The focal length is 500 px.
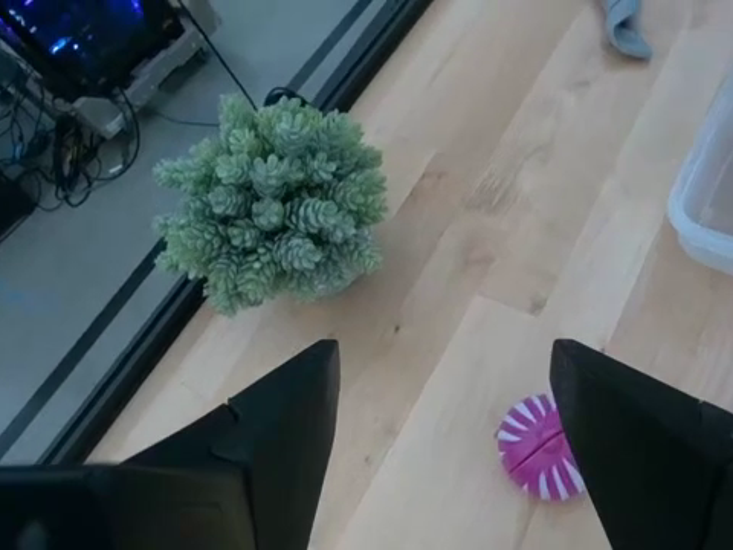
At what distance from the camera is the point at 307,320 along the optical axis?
15.01 inches

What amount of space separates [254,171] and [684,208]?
0.285 m

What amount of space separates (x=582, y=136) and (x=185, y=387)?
367 mm

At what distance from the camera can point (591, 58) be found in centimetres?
42.1

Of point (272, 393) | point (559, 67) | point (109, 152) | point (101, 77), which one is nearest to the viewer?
point (272, 393)

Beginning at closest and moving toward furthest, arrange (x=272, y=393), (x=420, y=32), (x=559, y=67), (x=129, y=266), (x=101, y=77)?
(x=272, y=393)
(x=559, y=67)
(x=420, y=32)
(x=129, y=266)
(x=101, y=77)

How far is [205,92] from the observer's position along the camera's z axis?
2263 mm

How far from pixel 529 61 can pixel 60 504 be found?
488 mm

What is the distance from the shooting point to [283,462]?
71 millimetres

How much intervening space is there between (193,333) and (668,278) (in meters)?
0.355

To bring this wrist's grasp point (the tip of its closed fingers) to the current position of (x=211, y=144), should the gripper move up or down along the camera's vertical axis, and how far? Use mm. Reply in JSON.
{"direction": "up", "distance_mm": 101}

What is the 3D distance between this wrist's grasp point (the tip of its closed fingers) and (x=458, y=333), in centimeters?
23.3

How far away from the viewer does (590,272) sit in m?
0.326

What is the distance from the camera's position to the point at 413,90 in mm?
471

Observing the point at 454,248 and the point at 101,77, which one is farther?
the point at 101,77

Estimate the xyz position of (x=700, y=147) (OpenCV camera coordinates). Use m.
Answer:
(0.238, -0.091, 0.334)

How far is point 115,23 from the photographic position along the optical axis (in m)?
2.130

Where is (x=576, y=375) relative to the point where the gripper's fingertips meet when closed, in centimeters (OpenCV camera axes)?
(2.1, -0.1, -1.8)

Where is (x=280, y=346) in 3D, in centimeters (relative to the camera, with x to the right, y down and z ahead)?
(-6.4, 5.4, 37.8)

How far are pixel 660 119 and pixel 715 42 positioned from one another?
0.317 feet

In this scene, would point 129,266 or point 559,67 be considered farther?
point 129,266

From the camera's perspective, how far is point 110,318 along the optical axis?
1.770 meters

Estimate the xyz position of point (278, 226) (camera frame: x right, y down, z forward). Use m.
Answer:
(-0.050, -0.027, 0.287)

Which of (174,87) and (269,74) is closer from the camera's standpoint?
(269,74)

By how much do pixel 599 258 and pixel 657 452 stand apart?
0.290 meters

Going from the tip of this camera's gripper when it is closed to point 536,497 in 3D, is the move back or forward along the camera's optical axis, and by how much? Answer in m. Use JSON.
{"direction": "forward", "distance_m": 0.163}

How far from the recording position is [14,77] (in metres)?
2.323
